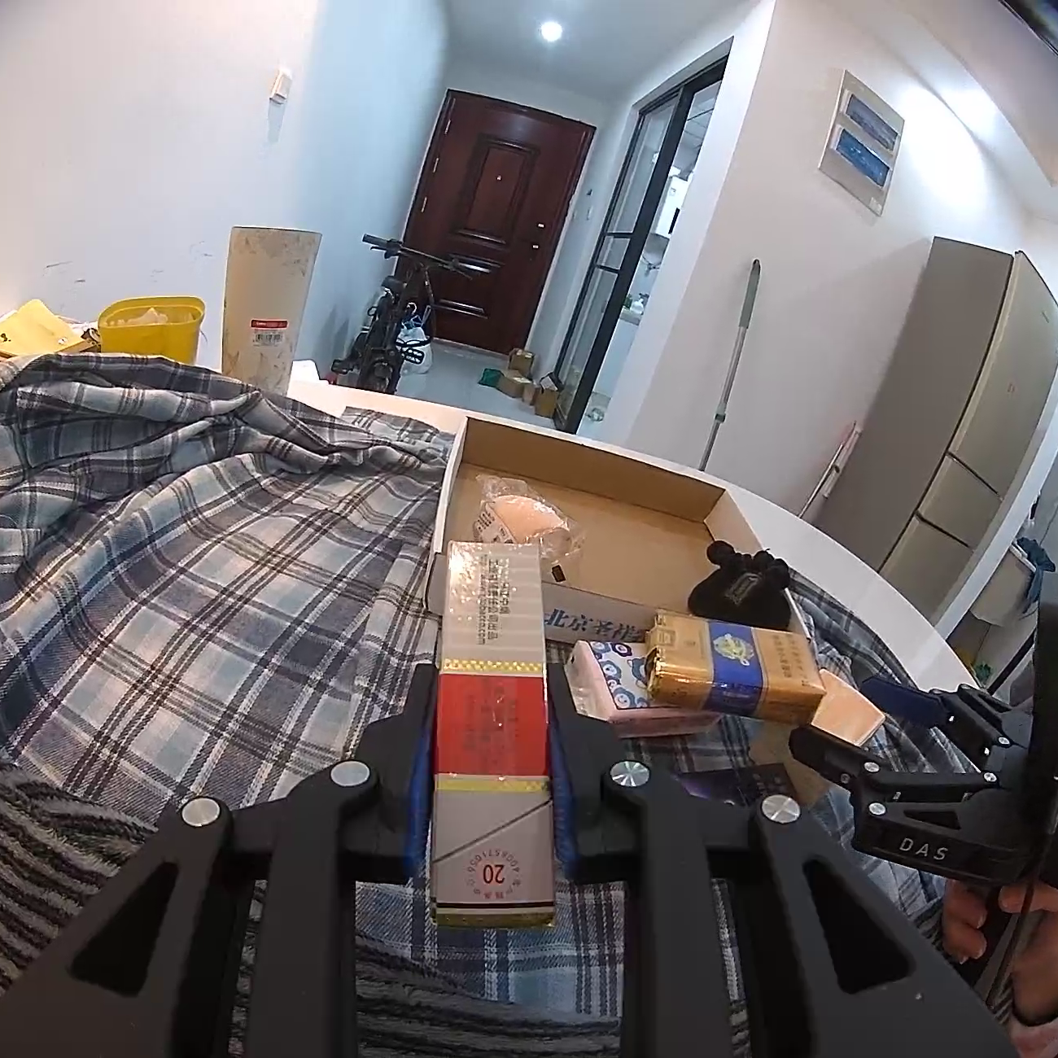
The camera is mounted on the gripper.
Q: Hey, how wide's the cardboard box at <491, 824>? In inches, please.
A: 0.9
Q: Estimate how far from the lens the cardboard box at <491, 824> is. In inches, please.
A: 3.4
